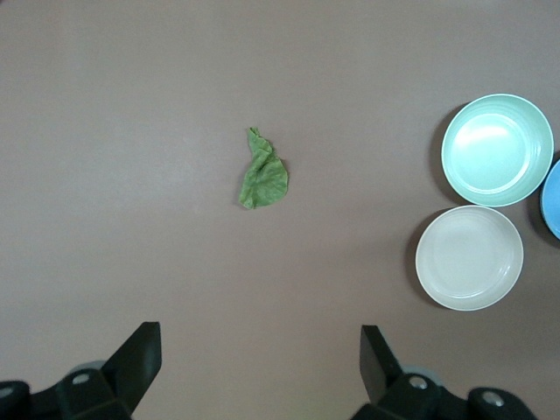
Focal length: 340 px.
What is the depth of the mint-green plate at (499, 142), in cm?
60.1
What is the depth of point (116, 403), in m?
0.086
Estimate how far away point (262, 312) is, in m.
0.657
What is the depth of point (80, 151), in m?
0.624
